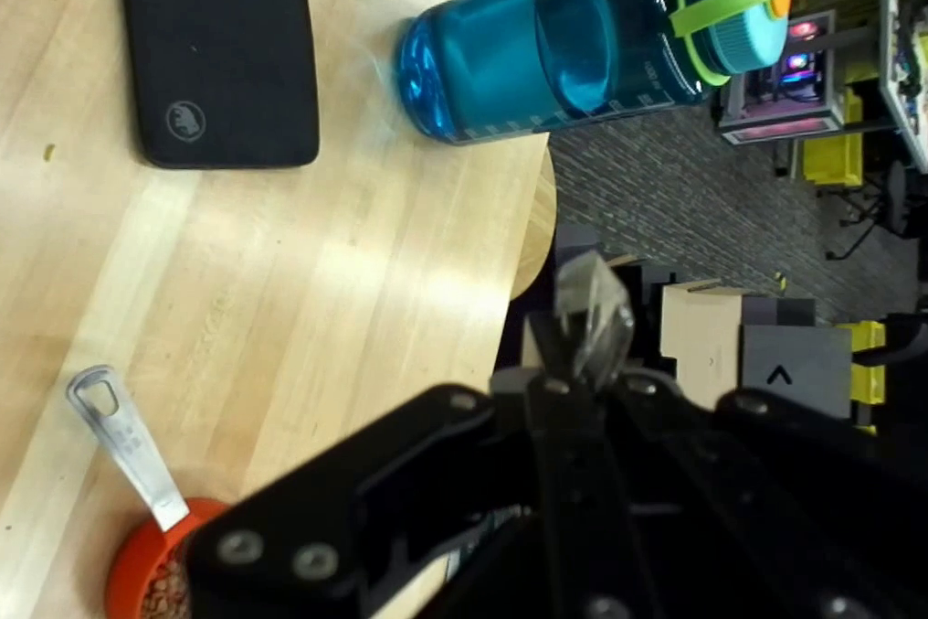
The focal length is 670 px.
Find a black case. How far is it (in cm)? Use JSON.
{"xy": [217, 12], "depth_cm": 32.0}
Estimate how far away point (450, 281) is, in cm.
46.5
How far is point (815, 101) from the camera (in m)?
2.729
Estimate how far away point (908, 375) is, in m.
3.708
